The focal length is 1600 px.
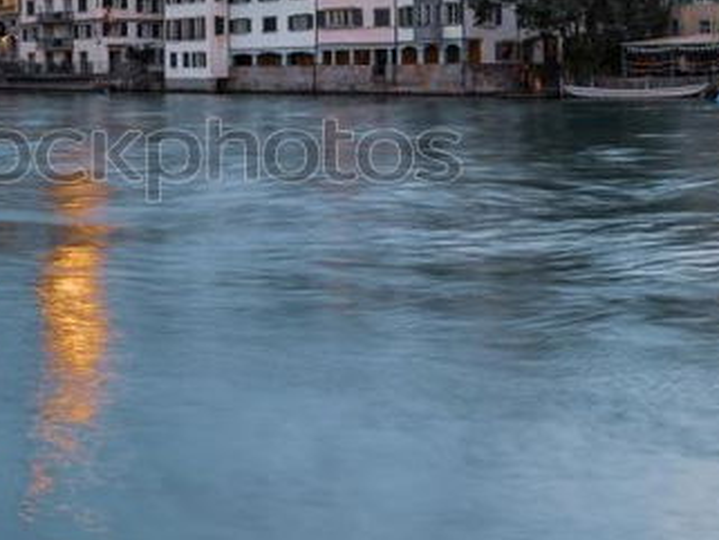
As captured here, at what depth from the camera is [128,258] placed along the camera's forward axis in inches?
775

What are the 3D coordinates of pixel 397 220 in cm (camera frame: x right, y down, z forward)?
(57, -77, 2502)

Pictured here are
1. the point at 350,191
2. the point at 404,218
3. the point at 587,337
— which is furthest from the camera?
the point at 350,191

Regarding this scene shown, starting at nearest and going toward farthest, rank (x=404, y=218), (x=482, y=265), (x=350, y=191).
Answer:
(x=482, y=265)
(x=404, y=218)
(x=350, y=191)

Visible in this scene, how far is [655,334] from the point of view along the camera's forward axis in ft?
48.1

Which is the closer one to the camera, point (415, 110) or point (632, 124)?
point (632, 124)

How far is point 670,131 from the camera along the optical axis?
52922 mm

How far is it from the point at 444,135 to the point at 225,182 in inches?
789

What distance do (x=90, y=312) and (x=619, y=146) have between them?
3136 cm

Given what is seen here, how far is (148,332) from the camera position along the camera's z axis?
47.0 ft

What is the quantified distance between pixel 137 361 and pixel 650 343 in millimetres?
4413

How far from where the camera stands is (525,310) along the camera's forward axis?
52.9ft

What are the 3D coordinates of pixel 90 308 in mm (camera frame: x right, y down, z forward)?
(-2640, 385, 15683)

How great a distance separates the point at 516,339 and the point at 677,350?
1.36 m

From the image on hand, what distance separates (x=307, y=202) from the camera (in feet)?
92.1

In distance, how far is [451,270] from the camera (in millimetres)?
19181

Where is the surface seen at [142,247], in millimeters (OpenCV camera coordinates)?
(-2842, -285, 20933)

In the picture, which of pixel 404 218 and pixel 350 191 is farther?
pixel 350 191

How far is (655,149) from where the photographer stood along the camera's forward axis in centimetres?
4384

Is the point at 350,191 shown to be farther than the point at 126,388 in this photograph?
Yes

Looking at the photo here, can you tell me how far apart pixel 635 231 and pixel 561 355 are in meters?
10.3

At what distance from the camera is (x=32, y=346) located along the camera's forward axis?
1351cm

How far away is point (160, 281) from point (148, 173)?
1731 centimetres
